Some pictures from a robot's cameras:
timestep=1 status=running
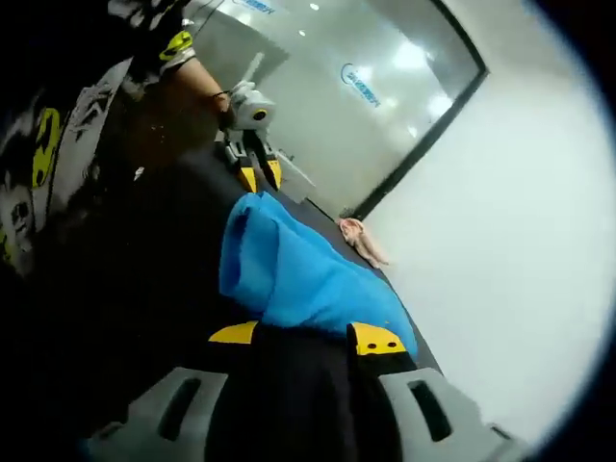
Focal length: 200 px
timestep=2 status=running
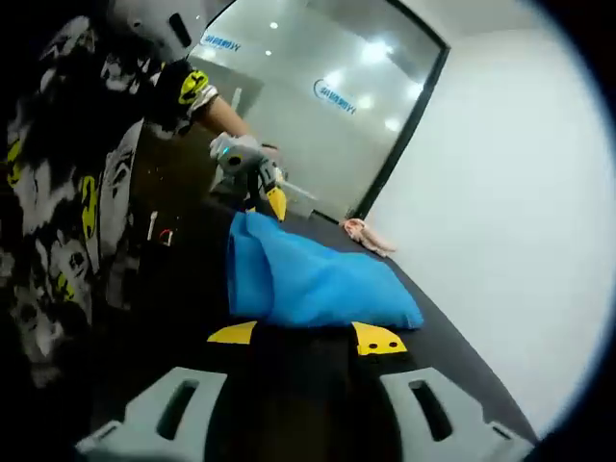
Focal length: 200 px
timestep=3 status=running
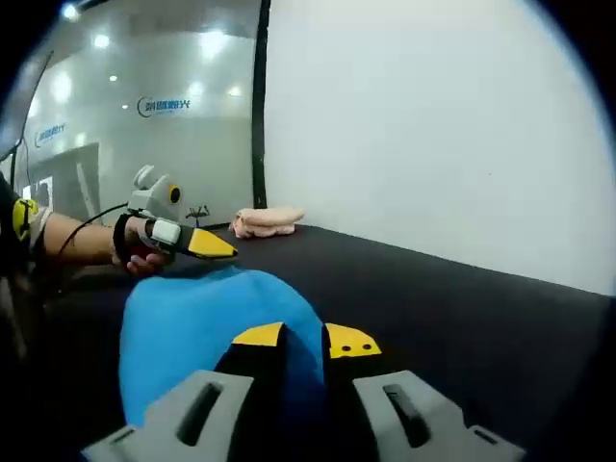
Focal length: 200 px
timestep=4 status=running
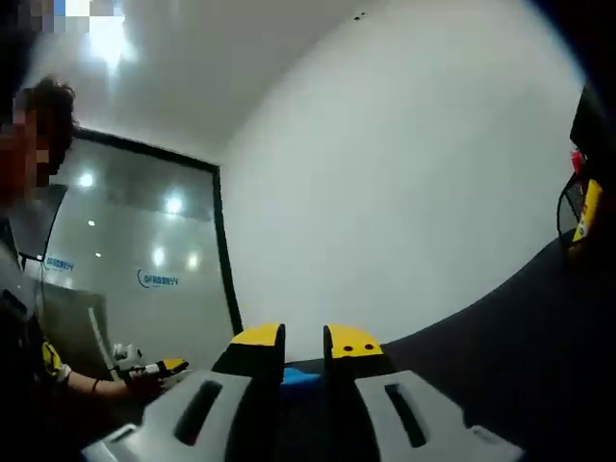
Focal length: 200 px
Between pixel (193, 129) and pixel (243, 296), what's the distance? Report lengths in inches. 52.6
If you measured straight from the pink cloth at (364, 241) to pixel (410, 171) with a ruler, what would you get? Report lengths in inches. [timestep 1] 21.8
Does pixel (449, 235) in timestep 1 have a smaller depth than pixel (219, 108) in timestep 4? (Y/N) Y.
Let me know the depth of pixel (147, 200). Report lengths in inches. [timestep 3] 7.6
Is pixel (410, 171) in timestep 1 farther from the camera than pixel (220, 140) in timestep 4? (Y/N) N.
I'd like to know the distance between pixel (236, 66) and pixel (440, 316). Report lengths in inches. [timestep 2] 48.4
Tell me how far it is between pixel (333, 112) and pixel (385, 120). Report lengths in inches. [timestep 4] 10.7
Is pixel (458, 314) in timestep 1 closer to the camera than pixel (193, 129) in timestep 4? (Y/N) Y.
